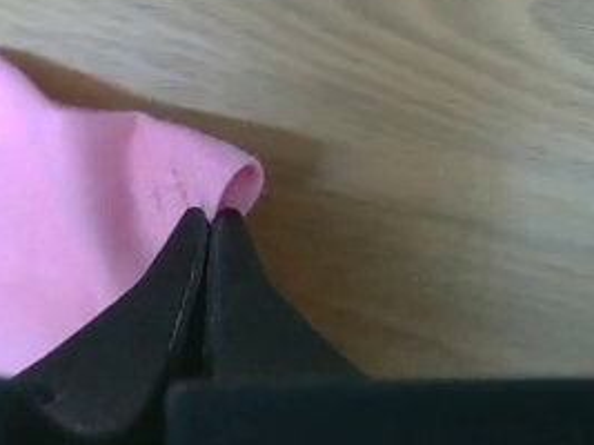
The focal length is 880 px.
What distance is the point at (583, 159) from the camera at in mm?
160
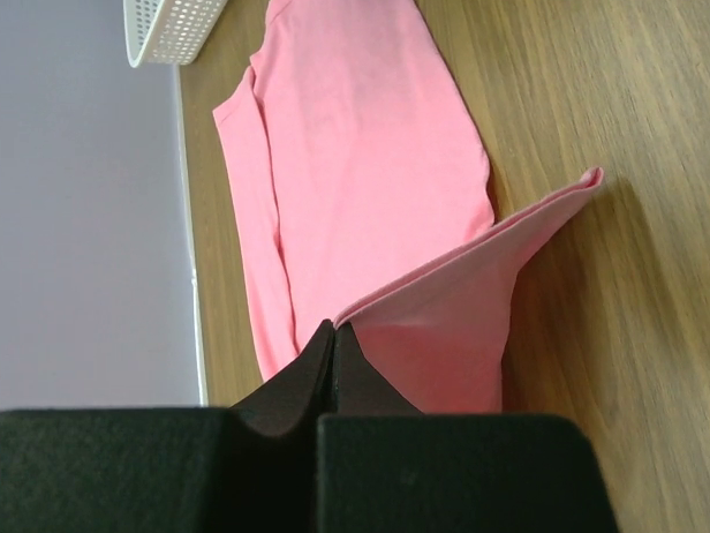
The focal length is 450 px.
What distance is the point at (483, 222) from the camera at in mm?
291
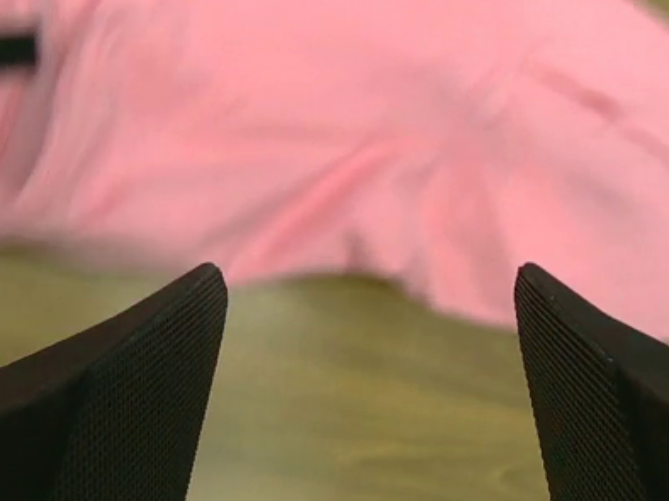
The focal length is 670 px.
What distance is the point at (398, 128) from the camera at in mm?
307
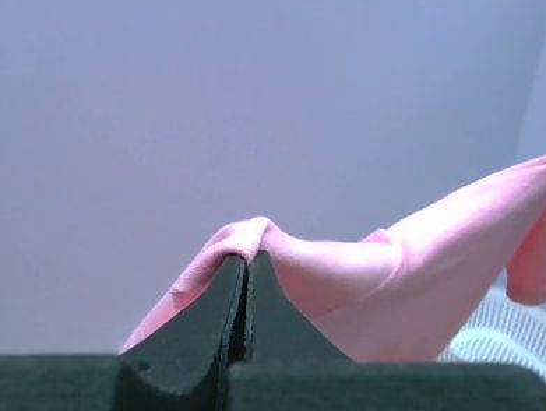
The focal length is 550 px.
What distance is the point at (39, 329) from the camera at in mm?
775
